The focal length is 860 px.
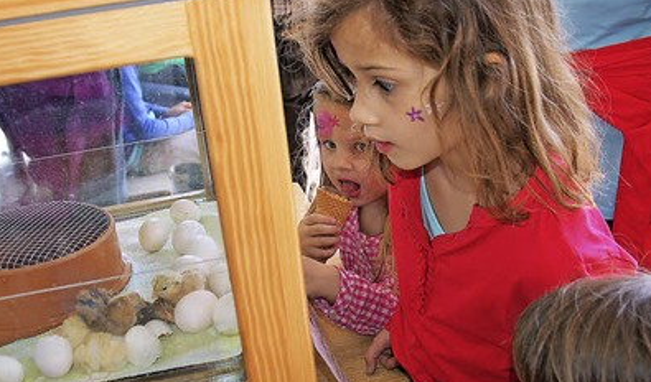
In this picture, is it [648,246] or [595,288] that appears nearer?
[595,288]

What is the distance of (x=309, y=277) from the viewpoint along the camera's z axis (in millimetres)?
1423

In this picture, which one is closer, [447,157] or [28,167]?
[28,167]

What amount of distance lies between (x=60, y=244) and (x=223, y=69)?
0.27 meters

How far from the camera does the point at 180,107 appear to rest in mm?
764

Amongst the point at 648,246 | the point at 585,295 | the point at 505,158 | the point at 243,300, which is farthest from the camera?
the point at 648,246

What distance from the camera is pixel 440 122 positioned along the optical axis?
1.07m

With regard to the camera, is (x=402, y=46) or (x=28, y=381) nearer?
(x=28, y=381)

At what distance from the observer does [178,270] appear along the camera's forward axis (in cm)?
81

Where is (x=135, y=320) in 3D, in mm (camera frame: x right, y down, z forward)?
(-176, 121, 801)

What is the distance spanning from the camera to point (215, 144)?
69cm

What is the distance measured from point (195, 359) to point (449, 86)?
0.47 metres

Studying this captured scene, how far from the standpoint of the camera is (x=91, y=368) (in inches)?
30.7

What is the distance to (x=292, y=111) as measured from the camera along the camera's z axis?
2403mm

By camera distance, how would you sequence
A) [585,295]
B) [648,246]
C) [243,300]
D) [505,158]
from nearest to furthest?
[243,300] → [585,295] → [505,158] → [648,246]

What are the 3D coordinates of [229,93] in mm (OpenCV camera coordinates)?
(-74, -76, 668)

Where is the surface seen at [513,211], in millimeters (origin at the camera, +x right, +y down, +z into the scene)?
(238, 26, 1075)

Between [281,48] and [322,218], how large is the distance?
108cm

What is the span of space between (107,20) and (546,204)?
637mm

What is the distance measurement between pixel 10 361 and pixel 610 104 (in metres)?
0.95

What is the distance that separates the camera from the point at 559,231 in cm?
107

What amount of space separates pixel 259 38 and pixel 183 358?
31cm

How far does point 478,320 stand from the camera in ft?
3.70
